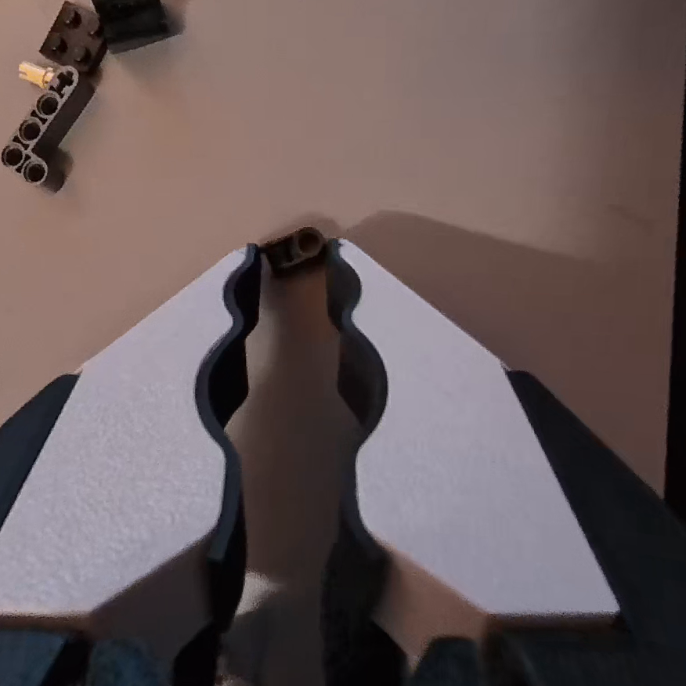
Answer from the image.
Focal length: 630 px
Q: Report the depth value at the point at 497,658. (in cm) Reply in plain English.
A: The range from the camera to the point at 497,658 is 6.4 cm.
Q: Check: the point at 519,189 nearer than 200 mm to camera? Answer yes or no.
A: Yes.
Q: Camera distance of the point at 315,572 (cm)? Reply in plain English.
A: Looking through the camera, the point at 315,572 is about 14.9 cm away.
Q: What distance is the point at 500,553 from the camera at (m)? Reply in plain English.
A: The point at 500,553 has a depth from the camera of 0.071 m.
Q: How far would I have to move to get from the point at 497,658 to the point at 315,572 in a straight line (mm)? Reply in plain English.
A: The actual distance between the point at 497,658 and the point at 315,572 is close to 90 mm.
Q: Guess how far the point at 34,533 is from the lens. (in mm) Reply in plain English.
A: The camera sees the point at 34,533 at a depth of 69 mm.
